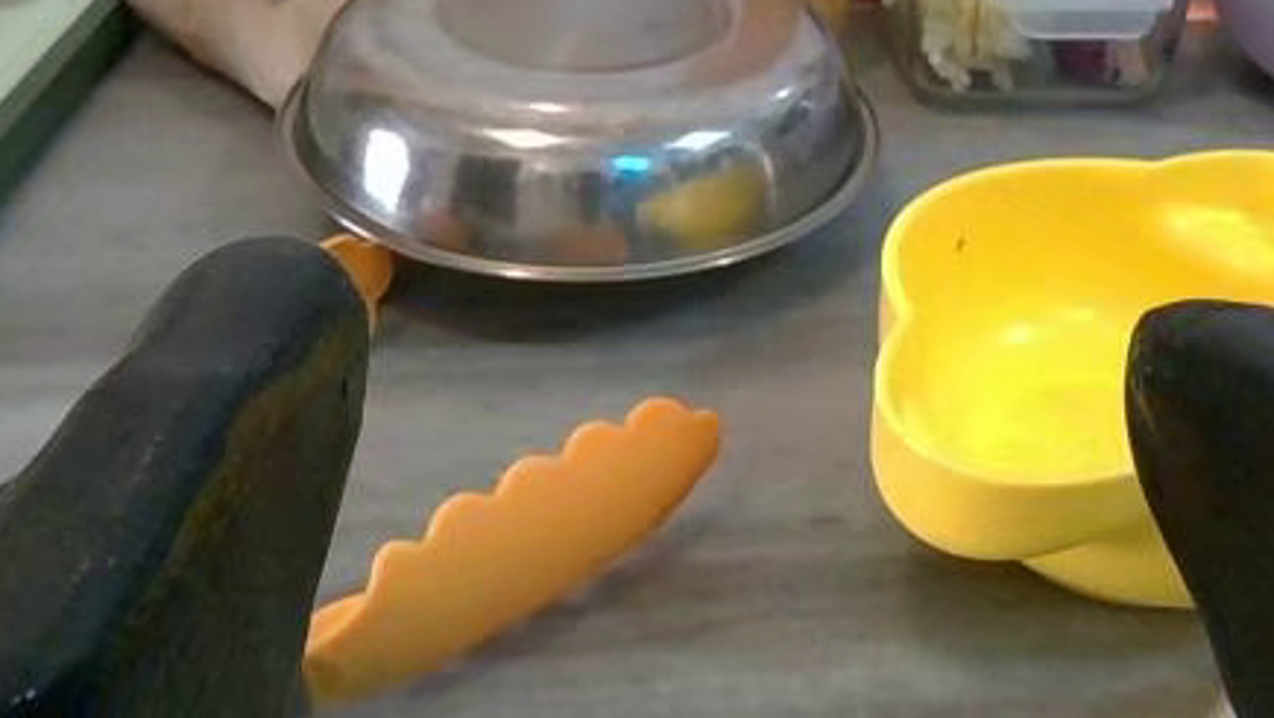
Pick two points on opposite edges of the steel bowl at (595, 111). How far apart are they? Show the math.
Physical size ≈ 17.5 cm
Edge pixels: (282, 111), (868, 111)
Size in pixels = 868 - 282 = 586 px
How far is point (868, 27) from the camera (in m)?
0.490
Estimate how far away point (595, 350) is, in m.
0.304
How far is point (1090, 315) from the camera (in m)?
0.278
